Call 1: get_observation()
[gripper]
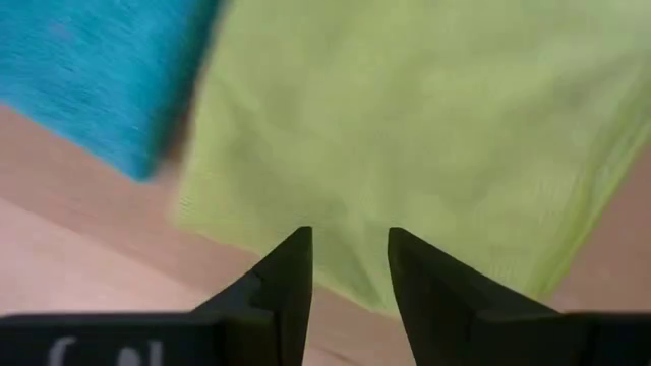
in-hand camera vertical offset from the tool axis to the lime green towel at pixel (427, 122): up by 32 mm
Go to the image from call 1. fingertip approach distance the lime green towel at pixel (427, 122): 35 mm
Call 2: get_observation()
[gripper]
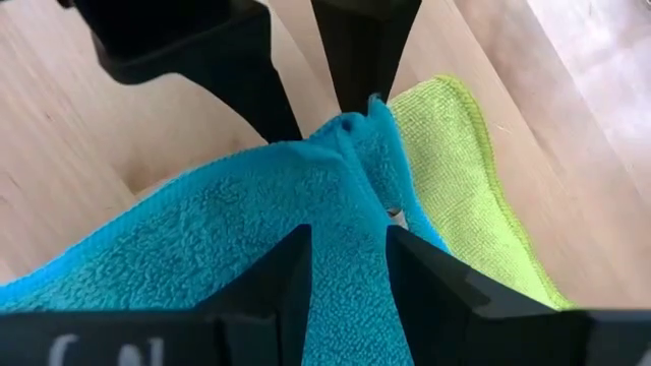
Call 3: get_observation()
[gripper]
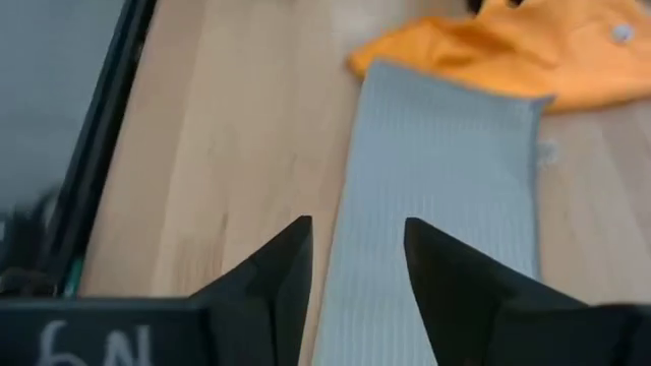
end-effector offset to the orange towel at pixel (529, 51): right by 207 mm; up by 64 mm; forward by 288 mm
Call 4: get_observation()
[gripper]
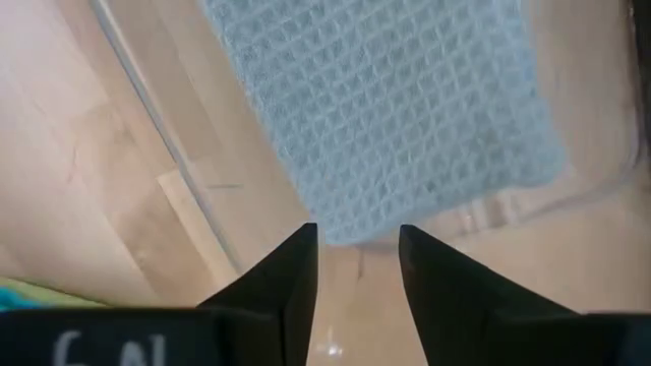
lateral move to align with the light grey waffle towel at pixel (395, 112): right by 21 mm
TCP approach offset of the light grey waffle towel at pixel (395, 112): 57 mm
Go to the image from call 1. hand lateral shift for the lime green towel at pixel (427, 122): right by 30 mm
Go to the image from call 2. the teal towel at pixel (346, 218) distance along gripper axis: 17 mm
